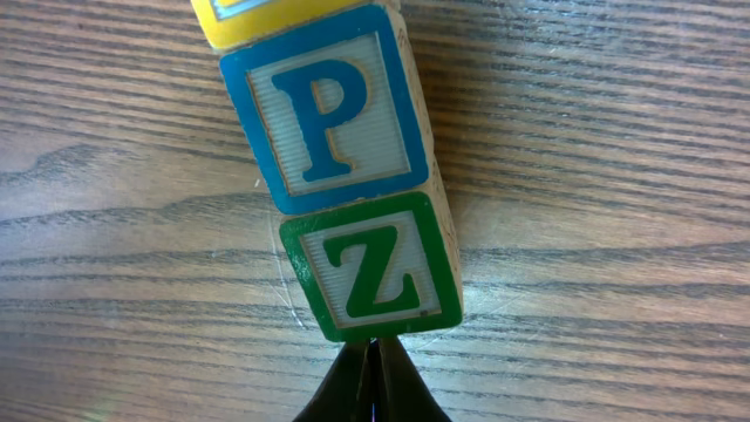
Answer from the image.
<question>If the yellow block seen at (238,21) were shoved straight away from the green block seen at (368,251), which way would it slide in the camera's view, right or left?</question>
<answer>Left</answer>
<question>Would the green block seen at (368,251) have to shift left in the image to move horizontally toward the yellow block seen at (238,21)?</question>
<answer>Yes</answer>
